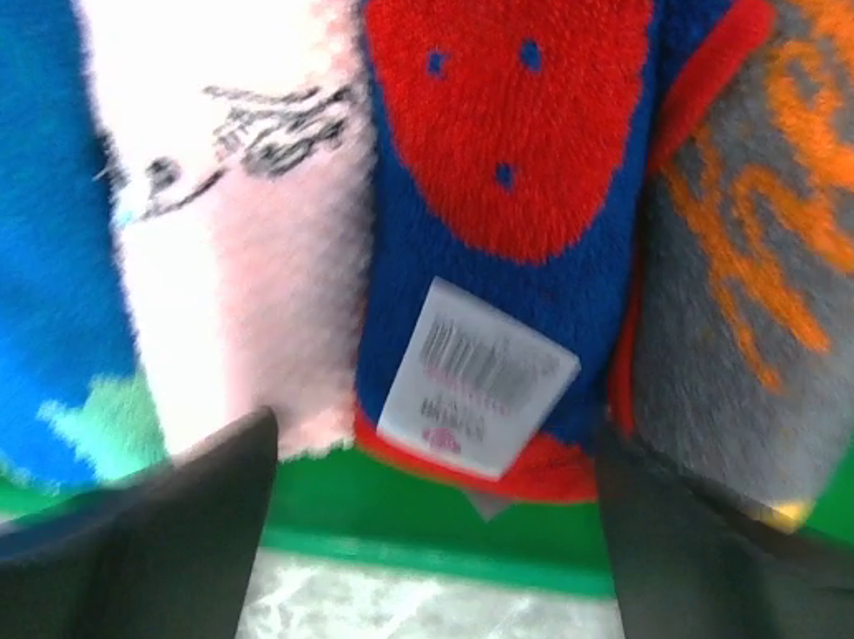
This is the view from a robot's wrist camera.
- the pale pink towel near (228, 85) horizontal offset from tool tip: 0.033 meters left
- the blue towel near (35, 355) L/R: left
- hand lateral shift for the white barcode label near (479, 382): 0.010 meters right
